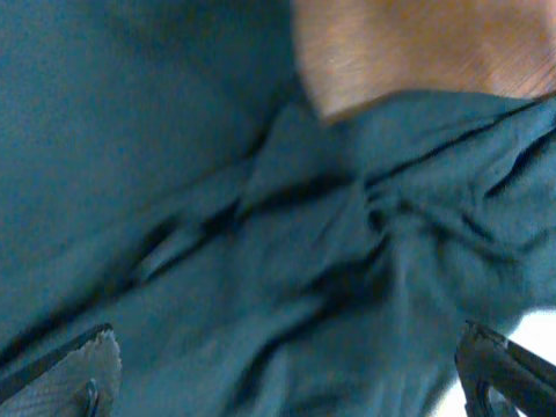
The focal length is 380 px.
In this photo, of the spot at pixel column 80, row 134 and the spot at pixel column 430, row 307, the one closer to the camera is the spot at pixel column 80, row 134.
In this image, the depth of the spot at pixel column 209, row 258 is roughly 21.7 cm.
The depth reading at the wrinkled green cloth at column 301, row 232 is 22.9 cm.
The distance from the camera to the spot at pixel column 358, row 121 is 24.0 cm.
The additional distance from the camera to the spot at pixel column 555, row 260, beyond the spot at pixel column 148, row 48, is 6.1 cm.
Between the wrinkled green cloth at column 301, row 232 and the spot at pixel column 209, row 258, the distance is 5.7 cm.
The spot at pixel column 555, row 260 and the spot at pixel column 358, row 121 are 18.7 cm apart.
